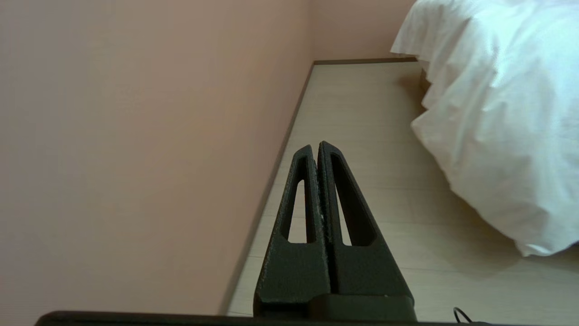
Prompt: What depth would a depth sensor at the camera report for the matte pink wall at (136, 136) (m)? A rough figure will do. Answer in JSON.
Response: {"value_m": 0.45}

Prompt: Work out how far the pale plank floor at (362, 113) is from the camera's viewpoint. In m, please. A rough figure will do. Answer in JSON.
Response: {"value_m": 1.83}

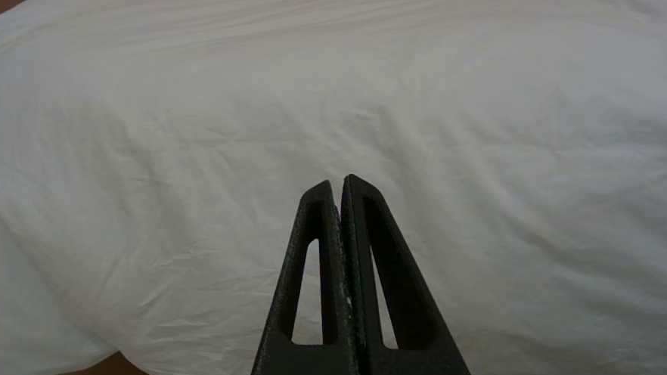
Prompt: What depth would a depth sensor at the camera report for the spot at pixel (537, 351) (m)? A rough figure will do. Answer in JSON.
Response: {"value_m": 0.59}

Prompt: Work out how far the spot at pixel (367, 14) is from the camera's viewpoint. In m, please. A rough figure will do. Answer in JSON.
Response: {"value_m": 0.79}

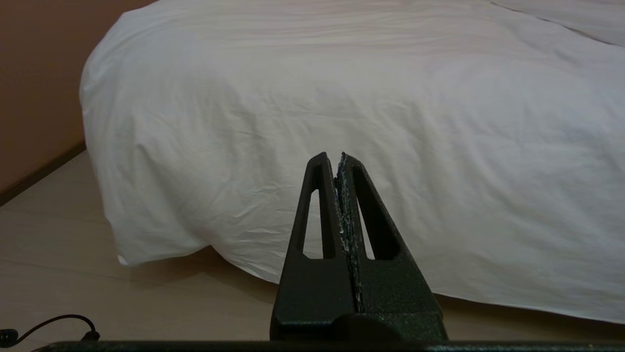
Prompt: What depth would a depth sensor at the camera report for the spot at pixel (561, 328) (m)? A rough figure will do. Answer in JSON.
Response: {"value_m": 0.75}

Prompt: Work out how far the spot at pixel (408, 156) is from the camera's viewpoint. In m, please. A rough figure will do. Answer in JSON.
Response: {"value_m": 0.56}

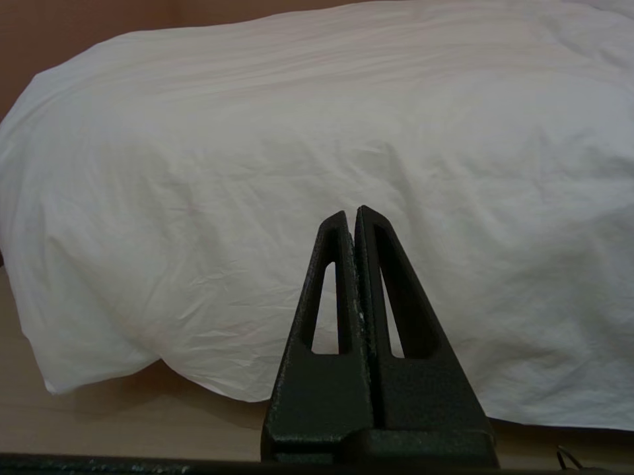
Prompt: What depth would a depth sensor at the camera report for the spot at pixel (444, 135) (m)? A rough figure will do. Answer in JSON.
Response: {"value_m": 0.57}

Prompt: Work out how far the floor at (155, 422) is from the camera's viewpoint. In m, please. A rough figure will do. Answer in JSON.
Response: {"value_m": 0.87}

